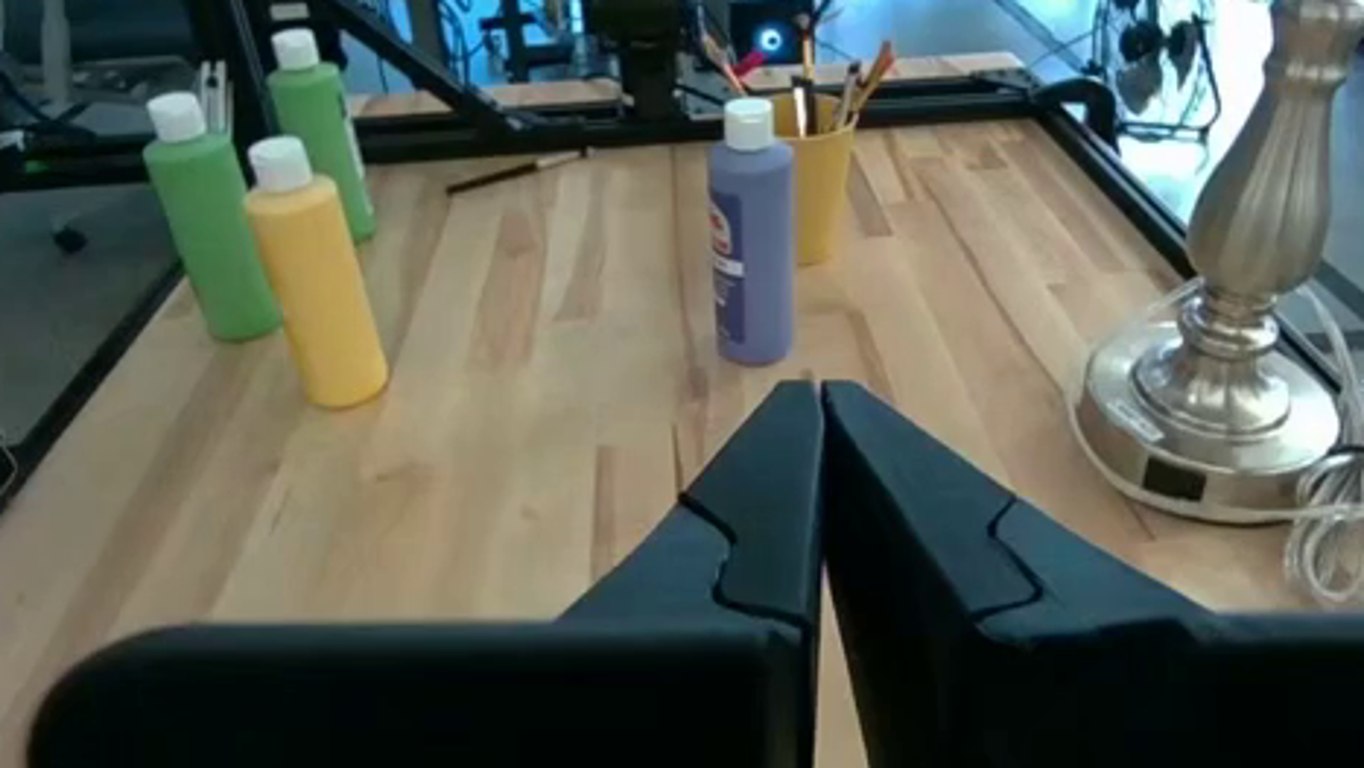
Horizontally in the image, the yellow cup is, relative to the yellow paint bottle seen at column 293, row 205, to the right.
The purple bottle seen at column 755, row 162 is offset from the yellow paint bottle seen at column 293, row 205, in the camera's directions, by 9.6 inches right, 1.0 inches up and 1.0 inches forward.
